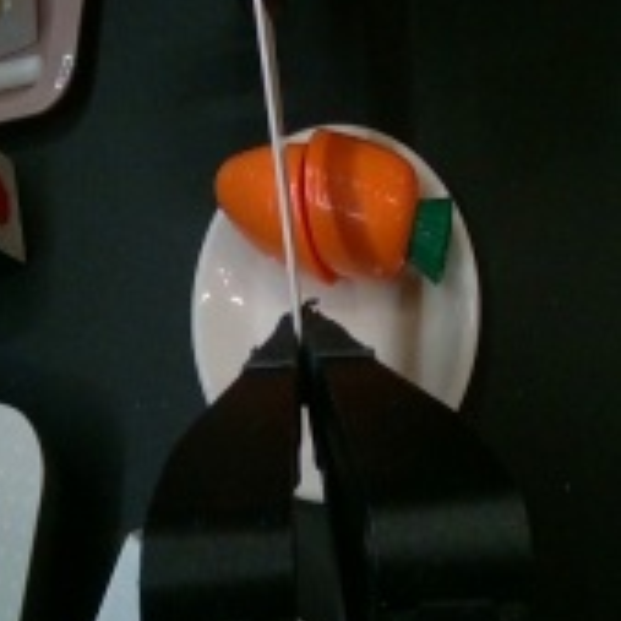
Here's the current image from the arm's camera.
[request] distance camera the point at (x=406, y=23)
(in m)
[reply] approximately 0.214 m
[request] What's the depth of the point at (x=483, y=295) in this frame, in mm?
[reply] approximately 195 mm
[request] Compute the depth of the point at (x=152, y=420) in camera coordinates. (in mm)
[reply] approximately 210 mm
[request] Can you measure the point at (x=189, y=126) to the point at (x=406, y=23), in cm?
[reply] approximately 8.9 cm
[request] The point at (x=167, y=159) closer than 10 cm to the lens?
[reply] no
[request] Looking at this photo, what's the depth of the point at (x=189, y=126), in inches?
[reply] approximately 8.8 in
